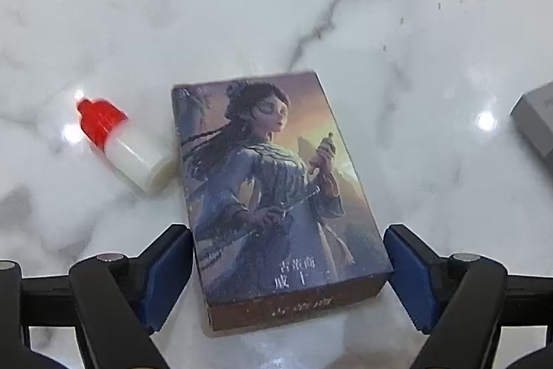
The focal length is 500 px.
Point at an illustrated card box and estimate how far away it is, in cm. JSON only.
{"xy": [279, 212], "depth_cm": 14.8}
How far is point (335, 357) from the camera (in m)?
0.160
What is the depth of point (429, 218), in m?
0.194
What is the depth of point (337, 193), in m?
0.154
